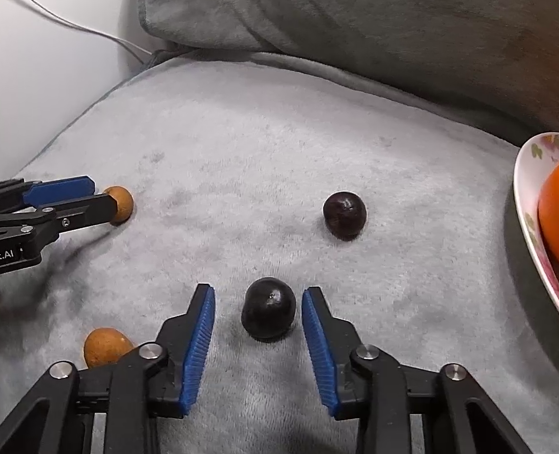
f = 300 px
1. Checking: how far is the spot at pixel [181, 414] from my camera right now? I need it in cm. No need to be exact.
Looks like 6 cm.
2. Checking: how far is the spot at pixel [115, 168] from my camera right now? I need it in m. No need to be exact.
0.23 m.
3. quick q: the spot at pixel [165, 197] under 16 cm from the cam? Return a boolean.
False
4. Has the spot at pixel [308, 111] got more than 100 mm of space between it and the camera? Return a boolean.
True
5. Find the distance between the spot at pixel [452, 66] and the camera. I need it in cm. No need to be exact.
I'd say 18 cm.
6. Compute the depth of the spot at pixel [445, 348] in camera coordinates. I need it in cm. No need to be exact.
Depth: 12 cm.
